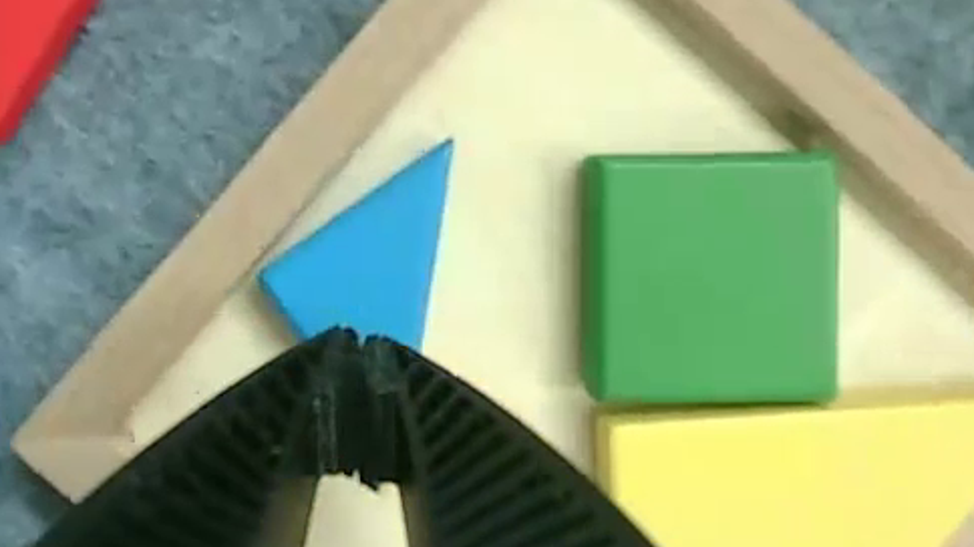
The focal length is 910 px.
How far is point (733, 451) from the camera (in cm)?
13.0
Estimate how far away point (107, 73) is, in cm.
13.7
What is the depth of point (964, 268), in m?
0.136
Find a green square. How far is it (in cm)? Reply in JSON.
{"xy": [707, 250], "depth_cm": 12.9}
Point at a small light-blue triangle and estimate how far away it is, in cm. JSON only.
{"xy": [359, 274], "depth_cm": 13.2}
